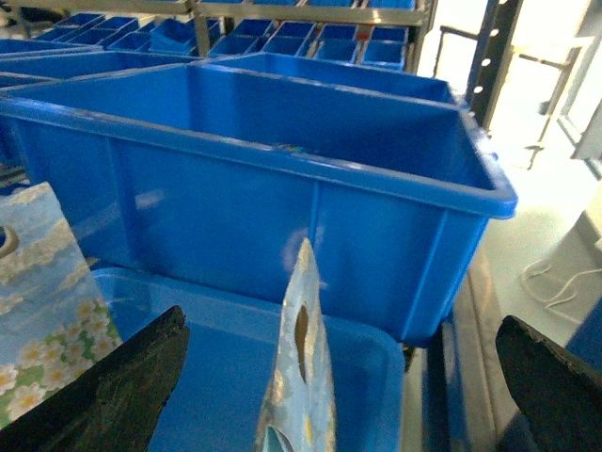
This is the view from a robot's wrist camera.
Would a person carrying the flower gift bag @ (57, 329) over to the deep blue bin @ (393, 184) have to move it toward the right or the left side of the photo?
Right.
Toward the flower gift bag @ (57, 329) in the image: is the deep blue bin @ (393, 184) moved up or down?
Down.
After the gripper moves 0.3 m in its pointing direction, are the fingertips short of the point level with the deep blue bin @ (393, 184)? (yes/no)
No.
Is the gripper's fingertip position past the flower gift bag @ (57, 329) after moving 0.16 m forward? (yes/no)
Yes.
